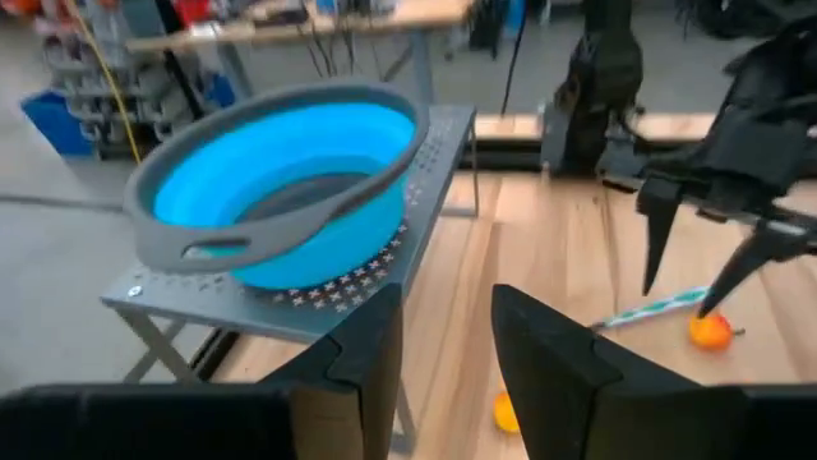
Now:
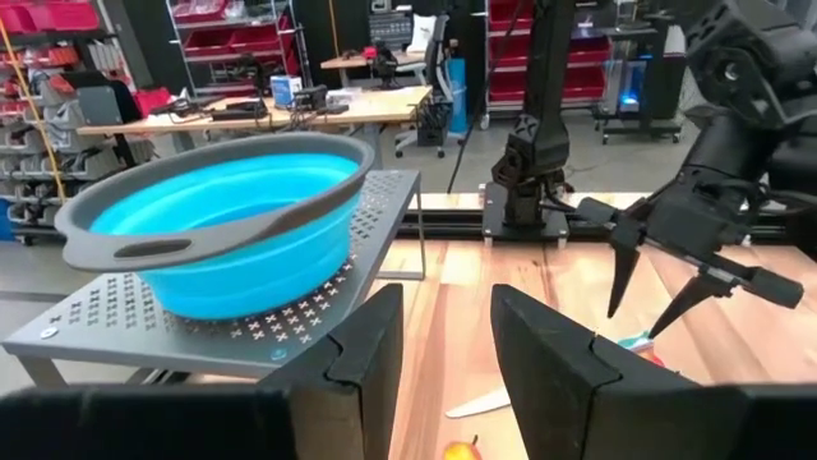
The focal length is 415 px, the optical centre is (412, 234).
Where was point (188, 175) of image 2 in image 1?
[238, 131]
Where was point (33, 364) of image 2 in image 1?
[130, 316]
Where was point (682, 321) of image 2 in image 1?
[755, 273]
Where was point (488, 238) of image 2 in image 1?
[546, 172]
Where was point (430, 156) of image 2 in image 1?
[483, 58]
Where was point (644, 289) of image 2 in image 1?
[712, 232]
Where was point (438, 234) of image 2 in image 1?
[493, 165]
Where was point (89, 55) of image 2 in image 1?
out of view
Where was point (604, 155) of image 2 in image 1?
[685, 54]
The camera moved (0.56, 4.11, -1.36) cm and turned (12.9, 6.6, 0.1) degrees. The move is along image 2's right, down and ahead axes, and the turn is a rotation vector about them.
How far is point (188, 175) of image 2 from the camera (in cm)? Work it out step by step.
In image 1: (238, 131)
Lens distortion: small
Corrected for the turn = (238, 131) rotated by (-12.9, -6.6, -0.1) degrees = (185, 224)
Disparity in y = 224 - 175 = 49 px
Pixels from centre = 224 - 234 = -10 px
Depth = (focal length × move down - pixels from centre × move ahead) / disparity = (415 × 4.11 - (-10) × (-1.36)) / 49 = (1705.65 - 13.6) / 49 = 1692.05 / 49 = 34.5 cm
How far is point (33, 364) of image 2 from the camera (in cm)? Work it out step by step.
In image 1: (130, 316)
Lens distortion: small
Corrected for the turn = (130, 316) rotated by (-12.9, -6.6, -0.1) degrees = (27, 434)
Disparity in y = 434 - 364 = 70 px
Pixels from centre = 434 - 234 = 200 px
Depth = (focal length × move down - pixels from centre × move ahead) / disparity = (415 × 4.11 - 200 × (-1.36)) / 70 = (1705.65 - (-272)) / 70 = 1977.65 / 70 = 28.3 cm
